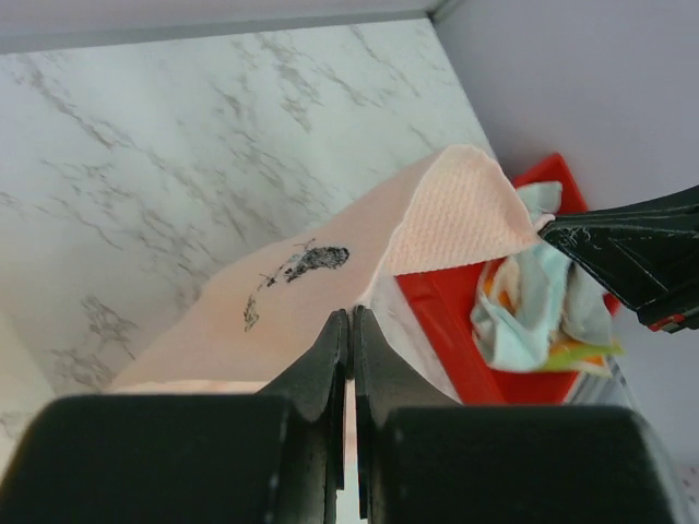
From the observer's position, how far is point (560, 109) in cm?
72.8

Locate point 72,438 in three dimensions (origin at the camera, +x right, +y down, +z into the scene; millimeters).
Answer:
(-21, 13, 32)

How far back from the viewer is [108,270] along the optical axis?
373 millimetres

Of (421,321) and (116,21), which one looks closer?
(116,21)

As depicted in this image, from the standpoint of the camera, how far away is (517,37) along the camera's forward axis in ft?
2.389

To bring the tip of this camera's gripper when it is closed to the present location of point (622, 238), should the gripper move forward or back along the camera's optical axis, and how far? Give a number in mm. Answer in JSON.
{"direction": "forward", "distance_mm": 102}

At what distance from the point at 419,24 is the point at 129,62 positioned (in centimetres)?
50.4

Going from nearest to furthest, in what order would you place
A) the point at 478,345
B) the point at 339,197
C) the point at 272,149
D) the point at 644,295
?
the point at 644,295, the point at 272,149, the point at 339,197, the point at 478,345

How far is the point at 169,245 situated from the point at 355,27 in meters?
0.442

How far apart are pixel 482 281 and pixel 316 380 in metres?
0.598

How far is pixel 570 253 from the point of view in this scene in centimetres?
26.8

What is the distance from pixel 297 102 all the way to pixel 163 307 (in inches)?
11.94

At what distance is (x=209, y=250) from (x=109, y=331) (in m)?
0.116

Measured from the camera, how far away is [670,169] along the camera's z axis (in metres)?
0.659

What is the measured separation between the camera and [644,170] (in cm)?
68.3

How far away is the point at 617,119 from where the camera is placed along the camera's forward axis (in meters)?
0.678

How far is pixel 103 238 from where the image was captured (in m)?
0.377

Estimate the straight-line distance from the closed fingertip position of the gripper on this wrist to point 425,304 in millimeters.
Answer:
396

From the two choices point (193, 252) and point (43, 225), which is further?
point (193, 252)

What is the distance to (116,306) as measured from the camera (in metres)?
0.370

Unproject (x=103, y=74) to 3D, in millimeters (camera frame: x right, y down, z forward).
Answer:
(-244, -183, 409)

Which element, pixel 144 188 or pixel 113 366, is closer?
pixel 113 366

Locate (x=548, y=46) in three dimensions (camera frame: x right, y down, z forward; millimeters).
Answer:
(319, -360, 701)

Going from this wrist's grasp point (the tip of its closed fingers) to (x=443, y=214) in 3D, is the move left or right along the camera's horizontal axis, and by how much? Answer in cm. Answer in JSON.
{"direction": "right", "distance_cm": 4.4}

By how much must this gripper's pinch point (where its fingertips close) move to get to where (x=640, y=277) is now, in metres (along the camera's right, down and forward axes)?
(0.179, -0.010, 0.114)

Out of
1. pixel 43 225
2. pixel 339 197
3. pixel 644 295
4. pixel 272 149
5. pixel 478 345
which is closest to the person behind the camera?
pixel 644 295

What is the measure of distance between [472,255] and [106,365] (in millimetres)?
316
